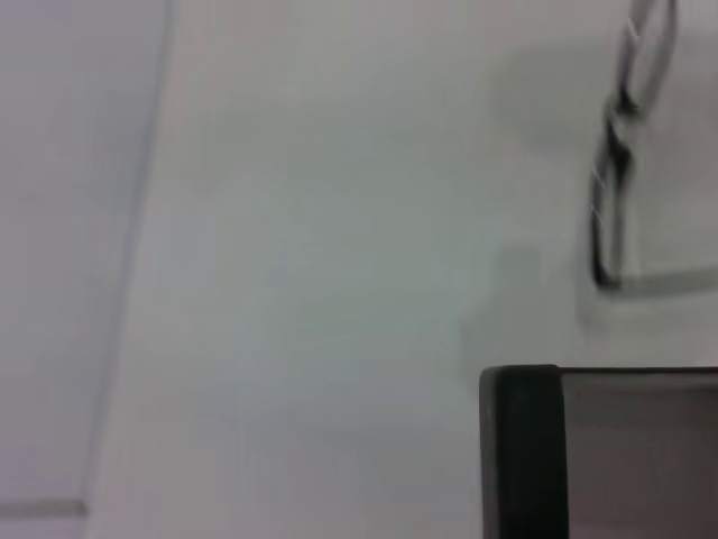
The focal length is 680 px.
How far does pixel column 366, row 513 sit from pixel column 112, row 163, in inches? 12
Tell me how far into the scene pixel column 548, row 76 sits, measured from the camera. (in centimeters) 36
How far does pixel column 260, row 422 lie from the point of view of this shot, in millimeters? 401
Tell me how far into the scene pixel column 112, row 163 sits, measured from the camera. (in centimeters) 48
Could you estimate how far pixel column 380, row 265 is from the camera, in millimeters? 389
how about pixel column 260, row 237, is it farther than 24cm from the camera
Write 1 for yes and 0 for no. 1
